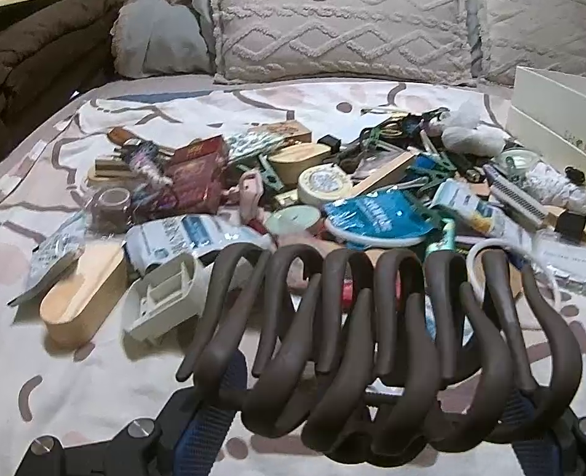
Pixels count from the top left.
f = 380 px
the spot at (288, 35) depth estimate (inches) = 31.5
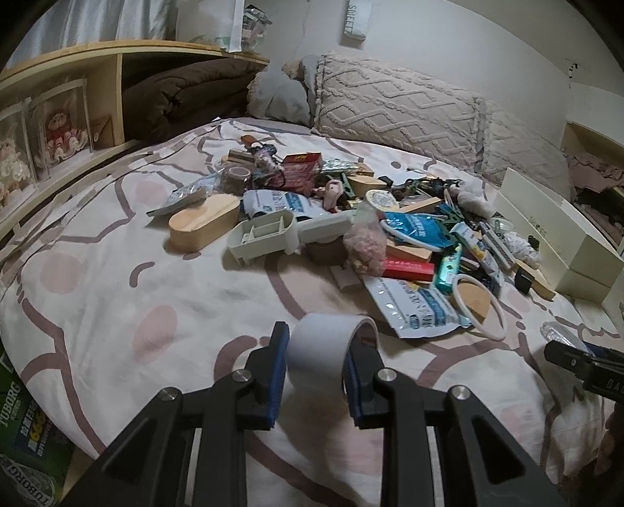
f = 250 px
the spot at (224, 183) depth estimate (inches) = 11.7
